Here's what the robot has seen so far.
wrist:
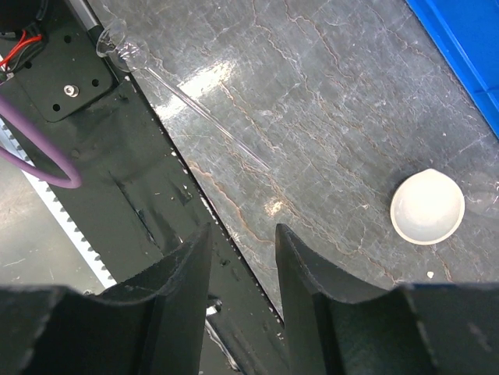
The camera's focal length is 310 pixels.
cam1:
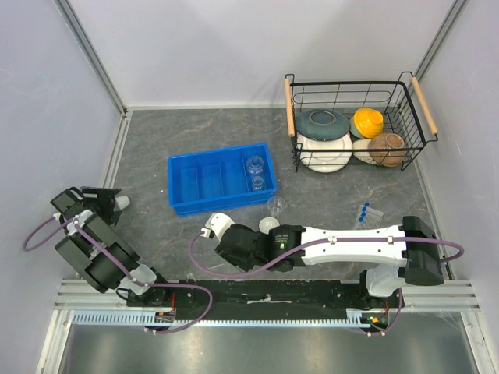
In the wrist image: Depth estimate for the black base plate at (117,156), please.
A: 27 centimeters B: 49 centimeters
A
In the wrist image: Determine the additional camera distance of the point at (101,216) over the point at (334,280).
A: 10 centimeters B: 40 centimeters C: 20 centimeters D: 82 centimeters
C
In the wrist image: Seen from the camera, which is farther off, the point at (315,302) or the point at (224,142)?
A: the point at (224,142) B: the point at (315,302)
A
